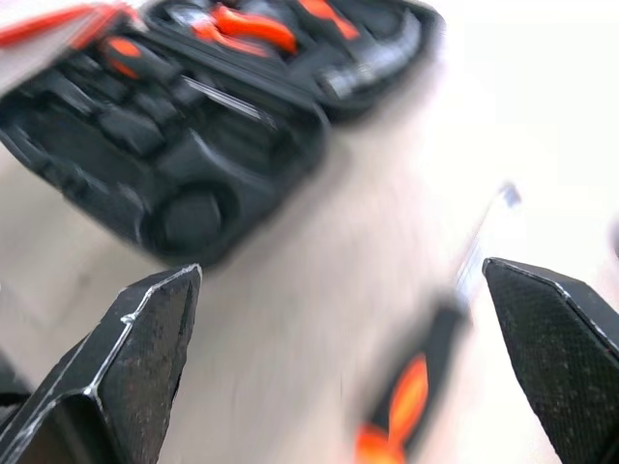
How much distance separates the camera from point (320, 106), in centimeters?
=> 24.4cm.
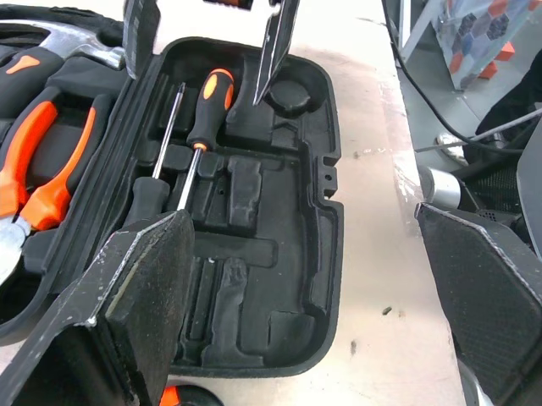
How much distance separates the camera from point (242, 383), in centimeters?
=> 17.4cm.
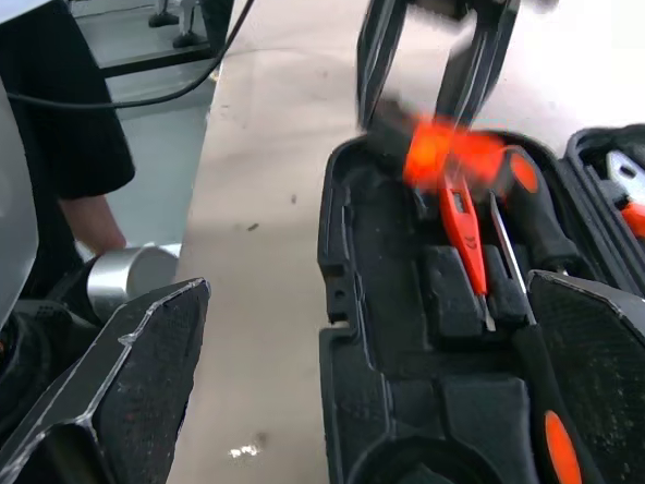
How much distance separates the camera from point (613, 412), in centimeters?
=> 7.0cm.
